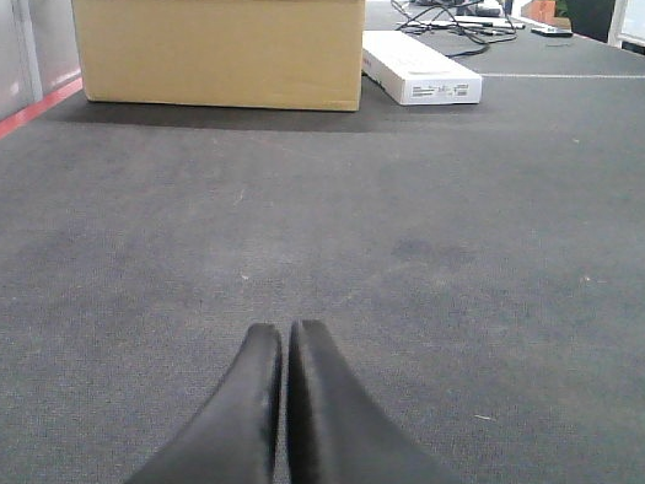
Estimate how far from the lens the spot at pixel column 430, row 192 is. Answer in inches. Reply in plain English. Answer: Looks like 27.0 in.
Between the spot at pixel column 263, row 128 and the spot at pixel column 417, row 64, which is further from where the shot was taken? Reply in plain English. Answer: That's the spot at pixel column 417, row 64.
Depth estimate for the spot at pixel column 7, row 19, please. Answer in inches. Reply in plain English. Answer: It's about 35.9 in away.
